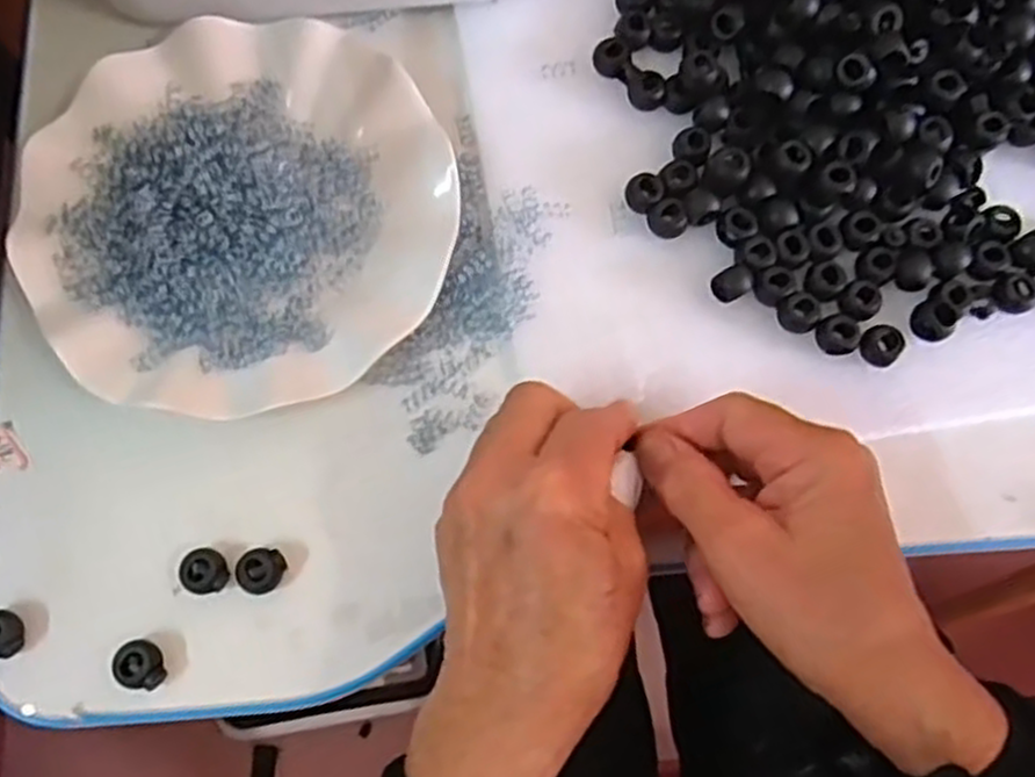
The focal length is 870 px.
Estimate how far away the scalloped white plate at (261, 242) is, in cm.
37.7
